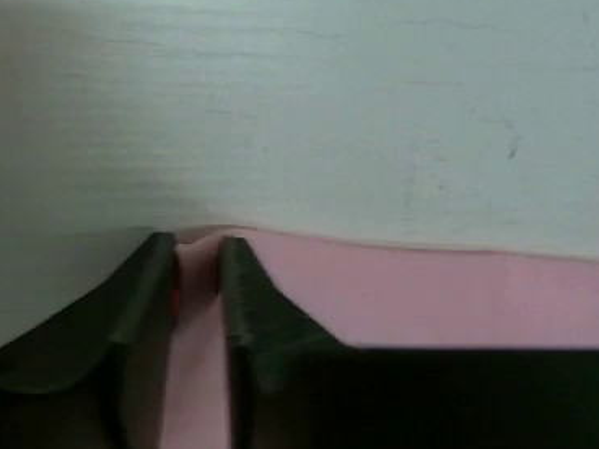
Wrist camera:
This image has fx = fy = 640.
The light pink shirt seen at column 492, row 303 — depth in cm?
20.1
